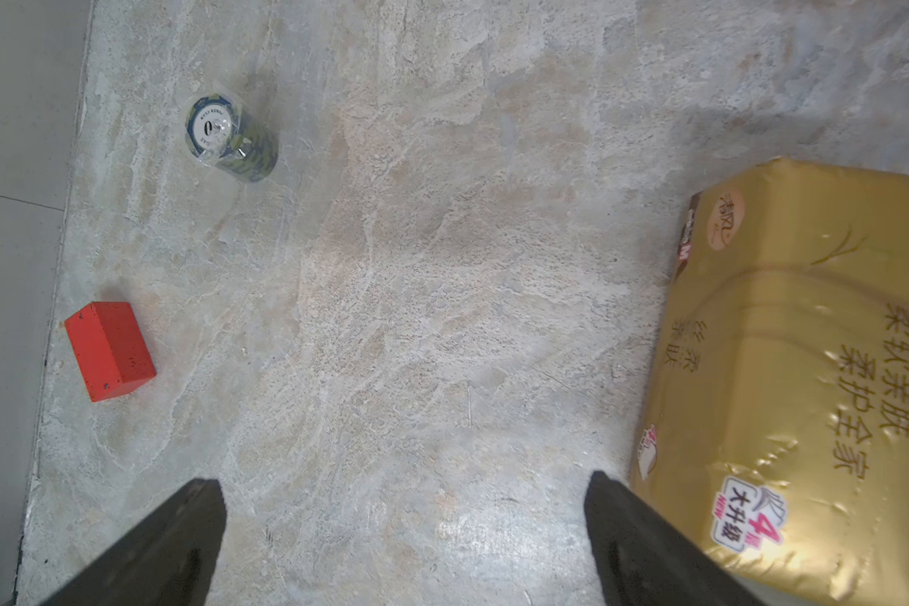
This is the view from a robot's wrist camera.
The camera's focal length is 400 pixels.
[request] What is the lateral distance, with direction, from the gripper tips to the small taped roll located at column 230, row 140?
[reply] Left 10.5 centimeters.
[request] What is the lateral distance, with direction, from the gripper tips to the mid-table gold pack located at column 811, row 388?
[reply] Right 14.8 centimeters.
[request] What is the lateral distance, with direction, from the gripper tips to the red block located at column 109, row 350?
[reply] Left 19.6 centimeters.
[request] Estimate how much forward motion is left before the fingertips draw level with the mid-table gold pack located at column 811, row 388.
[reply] 4.8 centimeters.
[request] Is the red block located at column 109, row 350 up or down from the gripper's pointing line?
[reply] Down.
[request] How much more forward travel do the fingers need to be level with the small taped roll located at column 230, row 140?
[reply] 17.8 centimeters.
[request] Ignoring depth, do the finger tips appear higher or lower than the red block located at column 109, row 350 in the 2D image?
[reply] Lower.
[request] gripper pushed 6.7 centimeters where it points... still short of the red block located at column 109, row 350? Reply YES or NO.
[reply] YES.
